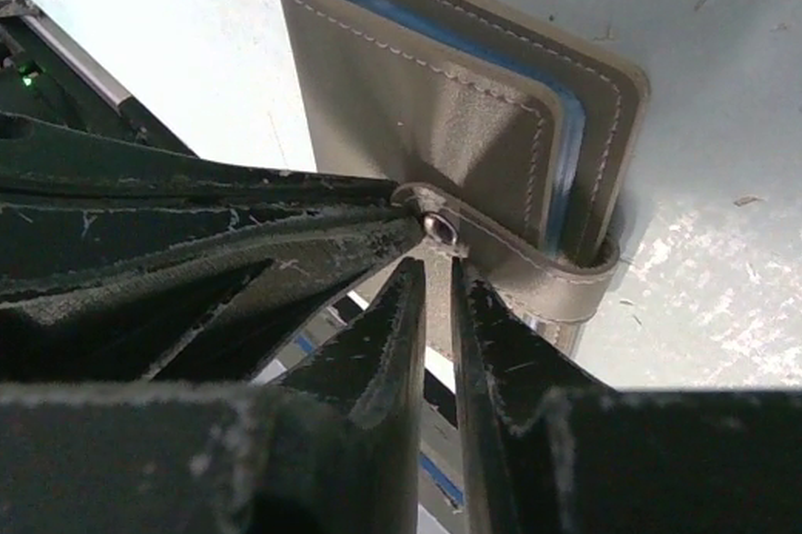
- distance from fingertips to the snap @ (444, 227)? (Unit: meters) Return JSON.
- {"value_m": 0.012}
